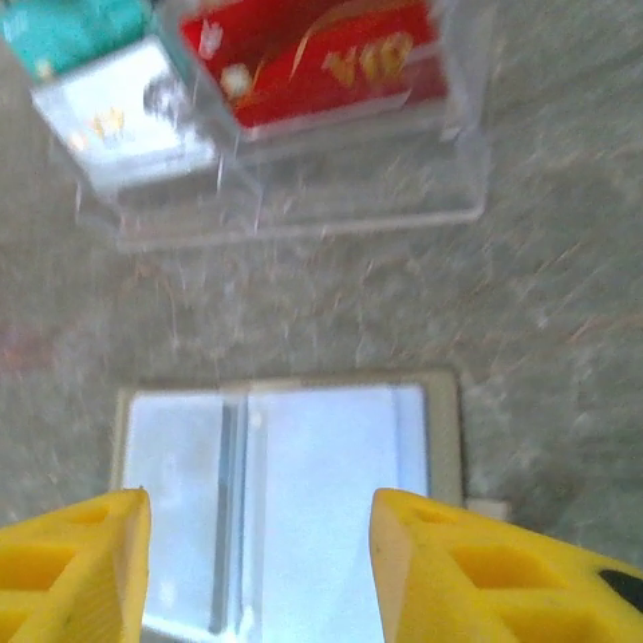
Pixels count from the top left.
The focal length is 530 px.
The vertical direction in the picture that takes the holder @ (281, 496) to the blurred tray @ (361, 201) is up.
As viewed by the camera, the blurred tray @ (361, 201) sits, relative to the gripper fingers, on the right.
